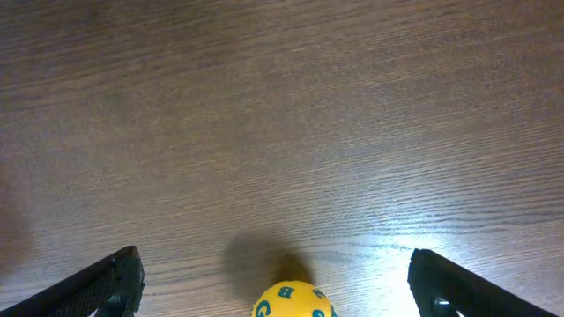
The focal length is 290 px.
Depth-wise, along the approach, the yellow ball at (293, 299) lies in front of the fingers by 6.4 cm.
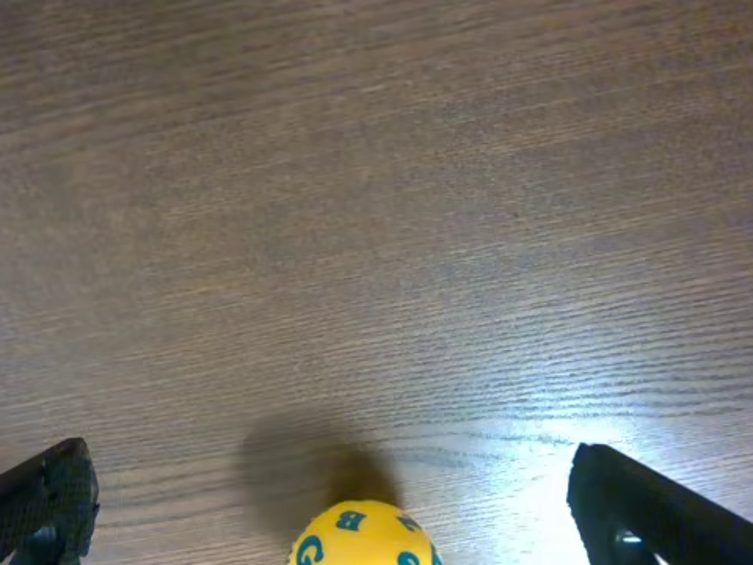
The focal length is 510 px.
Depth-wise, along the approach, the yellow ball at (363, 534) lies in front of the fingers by 6.4 cm.
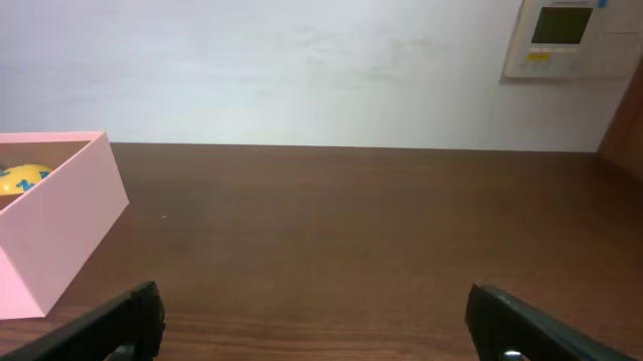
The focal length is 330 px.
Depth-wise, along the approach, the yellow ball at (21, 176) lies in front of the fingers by 25.6 cm.
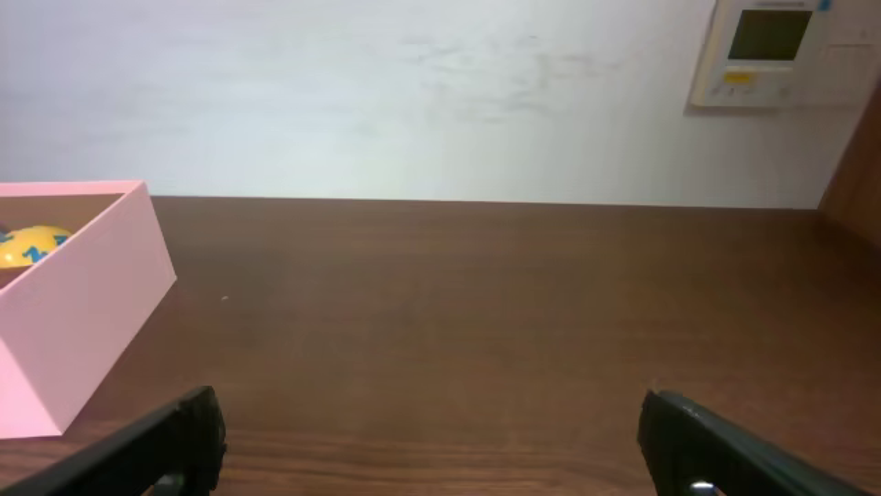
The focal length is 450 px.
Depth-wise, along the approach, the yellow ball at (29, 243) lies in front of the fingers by 25.6 cm.
